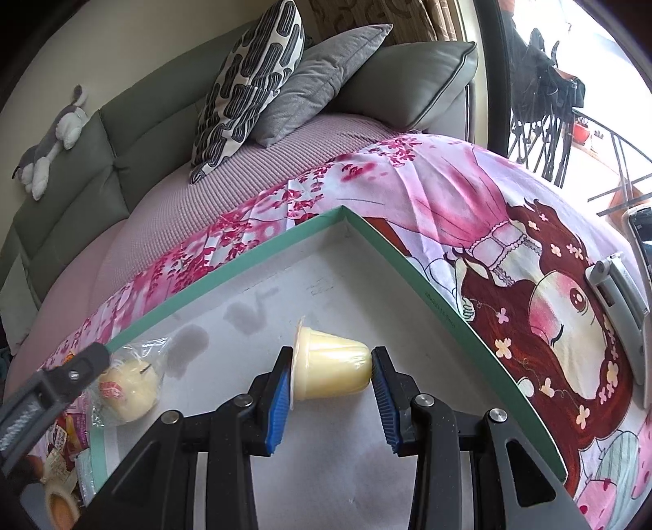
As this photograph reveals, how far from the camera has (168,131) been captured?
1.989ft

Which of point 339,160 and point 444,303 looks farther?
point 339,160

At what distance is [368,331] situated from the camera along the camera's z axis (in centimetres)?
15.1

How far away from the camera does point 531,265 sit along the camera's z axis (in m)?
0.142

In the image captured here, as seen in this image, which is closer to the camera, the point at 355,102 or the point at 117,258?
the point at 117,258

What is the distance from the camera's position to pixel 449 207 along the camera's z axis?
0.206 metres

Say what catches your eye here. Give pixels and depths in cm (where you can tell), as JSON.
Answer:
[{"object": "pale yellow pudding cup", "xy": [330, 367], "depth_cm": 11.0}, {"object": "tray", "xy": [230, 267], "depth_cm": 18.6}, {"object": "wrapped bun", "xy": [131, 387], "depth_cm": 12.0}, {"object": "plush toy", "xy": [53, 138]}]

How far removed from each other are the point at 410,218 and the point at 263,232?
0.484 feet

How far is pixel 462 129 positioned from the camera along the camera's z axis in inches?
16.59

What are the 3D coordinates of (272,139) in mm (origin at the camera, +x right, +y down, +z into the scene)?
(-107, -275, 397)

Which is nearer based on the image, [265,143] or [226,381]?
[226,381]

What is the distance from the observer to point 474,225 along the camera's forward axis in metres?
0.185

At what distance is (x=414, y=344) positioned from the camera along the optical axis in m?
0.137

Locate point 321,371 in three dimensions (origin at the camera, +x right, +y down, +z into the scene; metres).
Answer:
(-0.004, 0.038, 0.109)

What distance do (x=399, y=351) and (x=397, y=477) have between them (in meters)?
0.071

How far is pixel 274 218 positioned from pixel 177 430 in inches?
9.39

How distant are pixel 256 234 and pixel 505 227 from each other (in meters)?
0.242

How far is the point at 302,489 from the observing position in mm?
100
